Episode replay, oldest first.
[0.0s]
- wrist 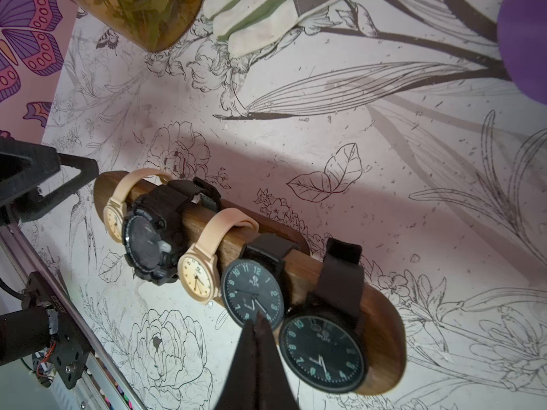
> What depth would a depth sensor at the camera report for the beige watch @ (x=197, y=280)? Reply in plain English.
Somewhere near 14.3 centimetres.
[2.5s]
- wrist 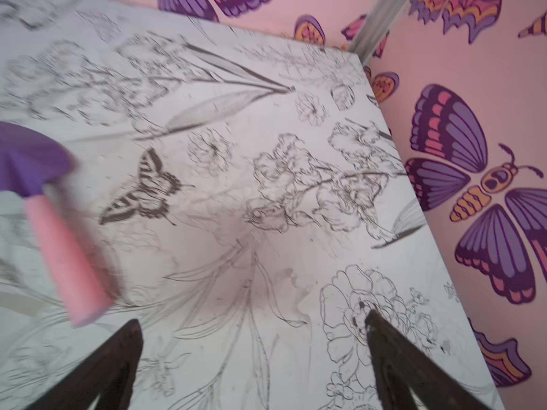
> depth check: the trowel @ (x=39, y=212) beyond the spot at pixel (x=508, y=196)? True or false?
false
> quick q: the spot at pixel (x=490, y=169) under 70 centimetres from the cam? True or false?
true
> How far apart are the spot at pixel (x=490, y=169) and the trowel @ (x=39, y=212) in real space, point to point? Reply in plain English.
47.5 centimetres or so.
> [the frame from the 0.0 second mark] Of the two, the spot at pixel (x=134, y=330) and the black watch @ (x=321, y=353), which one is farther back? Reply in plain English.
The spot at pixel (x=134, y=330) sits farther back.
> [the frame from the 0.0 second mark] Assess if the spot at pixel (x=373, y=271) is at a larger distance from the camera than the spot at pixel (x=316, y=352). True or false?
true
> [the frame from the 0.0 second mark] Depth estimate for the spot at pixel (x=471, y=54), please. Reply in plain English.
Looks like 17.4 centimetres.
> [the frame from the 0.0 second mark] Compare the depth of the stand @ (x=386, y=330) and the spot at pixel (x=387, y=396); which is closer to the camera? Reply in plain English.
The stand @ (x=386, y=330) is nearer.
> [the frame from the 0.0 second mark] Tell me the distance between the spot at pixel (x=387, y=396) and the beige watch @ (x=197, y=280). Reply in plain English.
I'd say 16.3 centimetres.
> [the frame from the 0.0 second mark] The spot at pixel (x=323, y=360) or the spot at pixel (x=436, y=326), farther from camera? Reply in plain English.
the spot at pixel (x=436, y=326)
